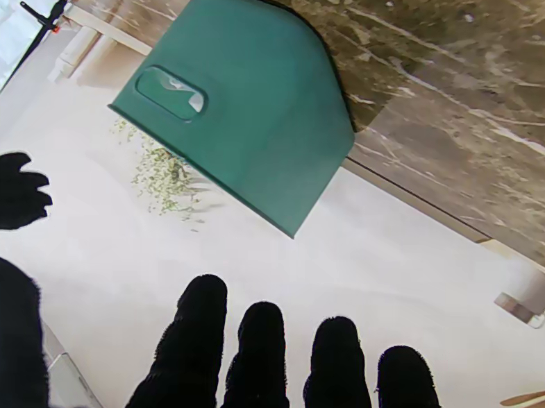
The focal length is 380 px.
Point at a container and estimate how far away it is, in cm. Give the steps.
Position in the image: (244, 112)
Opposite edges: (200, 172), (308, 23)
Apparent span = √((308 − 200)² + (172 − 23)²) = 184 px
True span ≈ 14.5 cm
Distance = focal length × true span / apparent span = 380 × 14.5 / 184 = 29.9 cm
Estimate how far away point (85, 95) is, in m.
0.95
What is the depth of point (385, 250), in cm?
59.9
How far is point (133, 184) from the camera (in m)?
0.82
